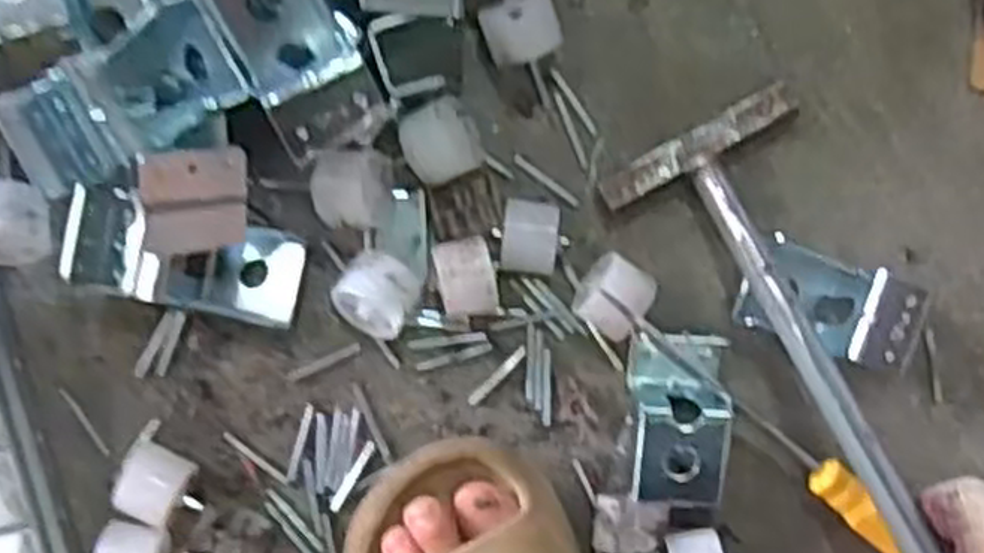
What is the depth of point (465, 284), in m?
0.493
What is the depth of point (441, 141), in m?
0.488
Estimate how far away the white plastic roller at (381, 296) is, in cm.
50.4
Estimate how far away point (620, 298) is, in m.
0.494
